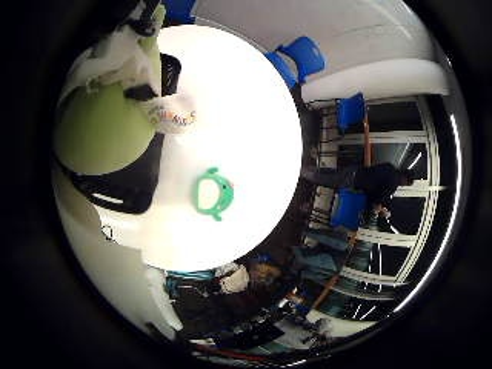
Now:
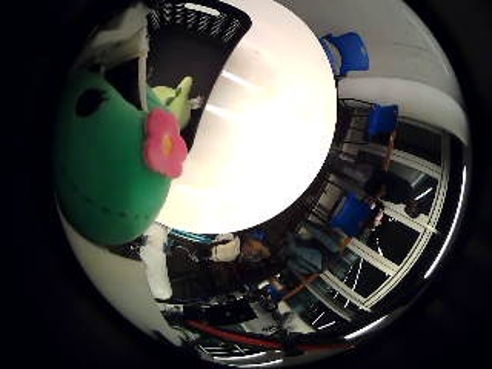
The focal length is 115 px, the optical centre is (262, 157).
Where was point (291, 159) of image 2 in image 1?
[263, 179]
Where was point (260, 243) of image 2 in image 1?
[266, 265]
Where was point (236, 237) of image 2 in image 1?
[240, 266]
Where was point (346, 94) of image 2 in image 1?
[310, 98]
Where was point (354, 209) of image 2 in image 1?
[350, 203]
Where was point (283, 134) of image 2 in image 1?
[247, 159]
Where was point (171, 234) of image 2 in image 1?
[170, 276]
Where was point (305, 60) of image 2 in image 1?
[253, 81]
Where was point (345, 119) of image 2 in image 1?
[316, 121]
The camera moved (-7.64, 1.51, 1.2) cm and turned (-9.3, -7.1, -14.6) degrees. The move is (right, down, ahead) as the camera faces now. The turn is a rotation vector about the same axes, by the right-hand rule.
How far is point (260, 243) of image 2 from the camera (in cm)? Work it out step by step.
Match in image 1: (266, 265)
Lens distortion: too large to triangulate
Depth by eye ≈ 109.4 cm
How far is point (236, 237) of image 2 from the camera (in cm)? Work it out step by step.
Match in image 1: (240, 266)
Lens distortion: too large to triangulate
Depth by eye ≈ 112.9 cm
